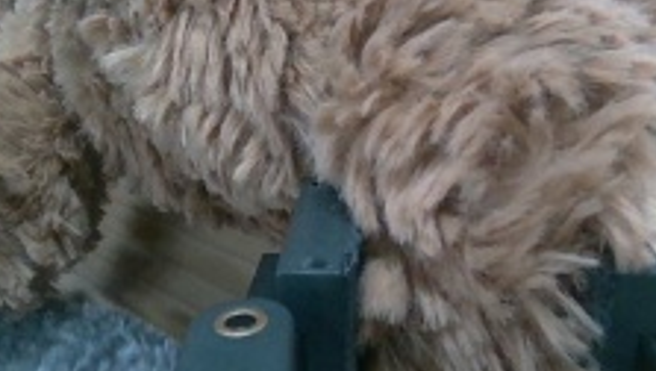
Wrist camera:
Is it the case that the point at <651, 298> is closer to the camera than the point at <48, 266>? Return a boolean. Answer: true
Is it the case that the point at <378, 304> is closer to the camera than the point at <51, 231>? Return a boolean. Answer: true
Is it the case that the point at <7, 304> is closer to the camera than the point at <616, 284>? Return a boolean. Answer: false
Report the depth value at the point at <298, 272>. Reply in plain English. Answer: Maybe 7 centimetres.
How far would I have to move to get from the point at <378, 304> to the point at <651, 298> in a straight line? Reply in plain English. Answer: That's roughly 3 centimetres.
